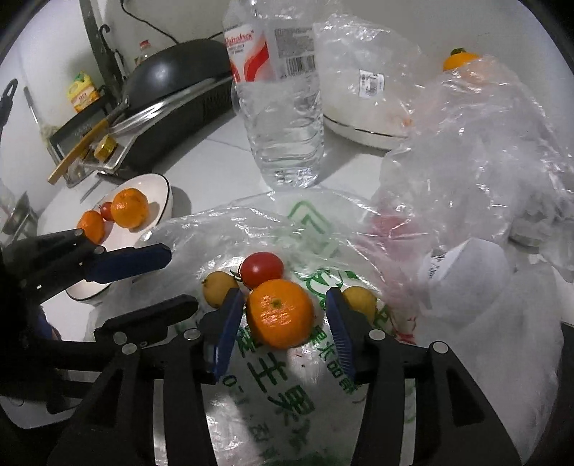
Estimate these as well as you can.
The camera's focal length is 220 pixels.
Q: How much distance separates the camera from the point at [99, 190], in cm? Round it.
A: 33
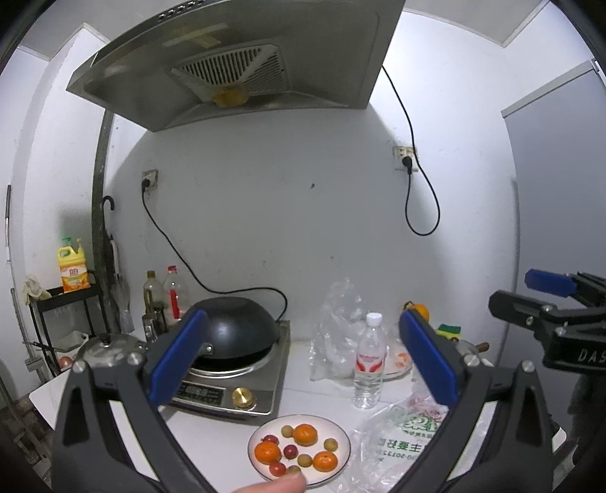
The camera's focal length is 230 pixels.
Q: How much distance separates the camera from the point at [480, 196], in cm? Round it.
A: 70
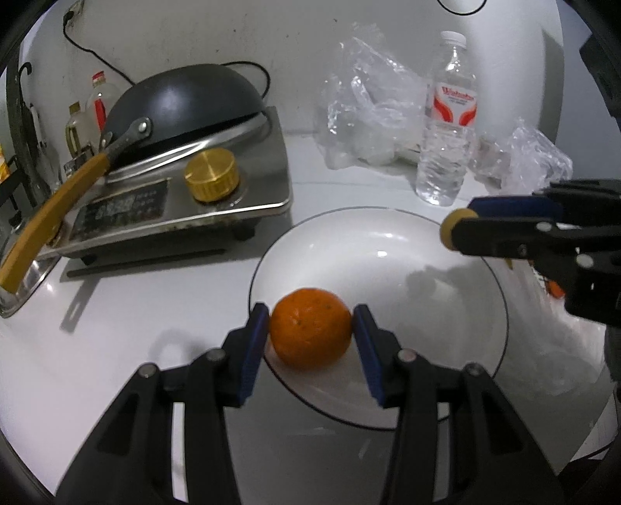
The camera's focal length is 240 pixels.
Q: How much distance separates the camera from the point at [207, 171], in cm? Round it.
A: 14
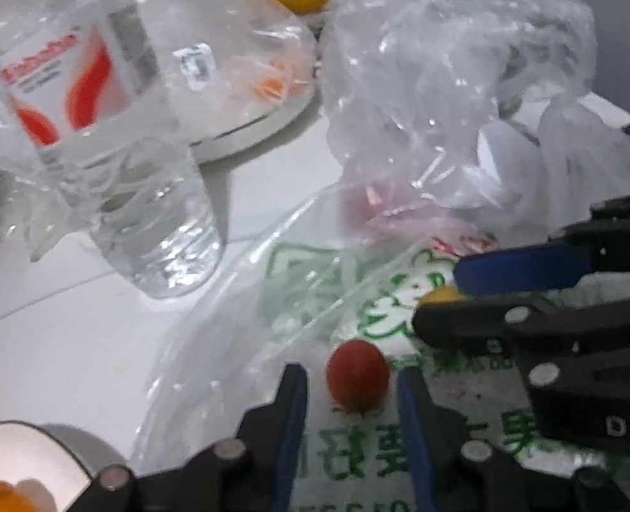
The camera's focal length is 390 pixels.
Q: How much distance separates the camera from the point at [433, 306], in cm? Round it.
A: 13
